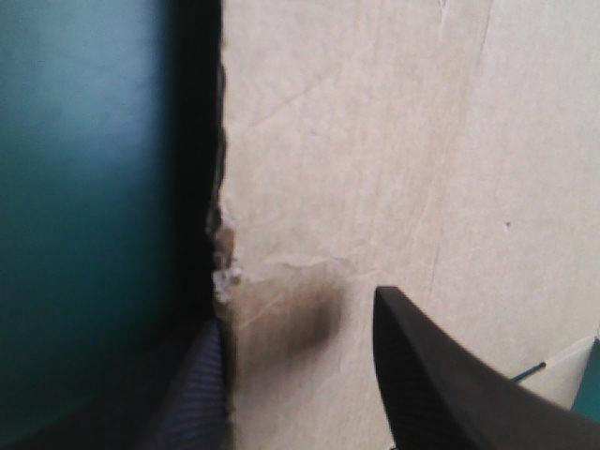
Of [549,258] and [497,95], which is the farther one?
[549,258]

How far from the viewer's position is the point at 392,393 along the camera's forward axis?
0.10 meters

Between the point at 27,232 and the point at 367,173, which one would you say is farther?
the point at 367,173

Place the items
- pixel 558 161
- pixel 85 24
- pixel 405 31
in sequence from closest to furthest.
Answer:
pixel 85 24
pixel 405 31
pixel 558 161

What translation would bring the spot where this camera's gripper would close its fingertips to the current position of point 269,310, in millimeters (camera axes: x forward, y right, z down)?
(-9, -8, -5)

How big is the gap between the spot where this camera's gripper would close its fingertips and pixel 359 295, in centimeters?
2.1

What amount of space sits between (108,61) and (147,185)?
0.02 metres

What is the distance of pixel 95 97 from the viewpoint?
80mm

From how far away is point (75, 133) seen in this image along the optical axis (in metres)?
0.08

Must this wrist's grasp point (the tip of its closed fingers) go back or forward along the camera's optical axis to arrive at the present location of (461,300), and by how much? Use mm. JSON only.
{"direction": "forward", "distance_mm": 52}

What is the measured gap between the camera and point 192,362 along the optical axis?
85 millimetres

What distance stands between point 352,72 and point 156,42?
44mm

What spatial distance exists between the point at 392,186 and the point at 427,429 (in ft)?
0.21

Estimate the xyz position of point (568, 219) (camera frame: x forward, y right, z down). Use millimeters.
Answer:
(206, 119, 8)

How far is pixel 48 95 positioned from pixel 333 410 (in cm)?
11.7

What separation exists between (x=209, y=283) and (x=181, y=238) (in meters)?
0.01

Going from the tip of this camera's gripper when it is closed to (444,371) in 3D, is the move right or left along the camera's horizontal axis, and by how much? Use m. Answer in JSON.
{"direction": "right", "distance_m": 0.023}

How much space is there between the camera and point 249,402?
11.8 centimetres

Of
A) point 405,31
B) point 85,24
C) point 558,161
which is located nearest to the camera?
point 85,24

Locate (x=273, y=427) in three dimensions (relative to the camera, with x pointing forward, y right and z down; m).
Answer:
(0.127, -0.006, 0.061)

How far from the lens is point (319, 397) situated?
0.448 ft

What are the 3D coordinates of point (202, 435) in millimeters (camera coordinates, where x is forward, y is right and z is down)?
(89, -18, 45)

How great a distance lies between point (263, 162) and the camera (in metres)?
0.10

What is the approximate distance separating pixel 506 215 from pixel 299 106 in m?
0.11

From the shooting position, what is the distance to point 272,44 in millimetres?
91

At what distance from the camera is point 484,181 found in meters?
0.15
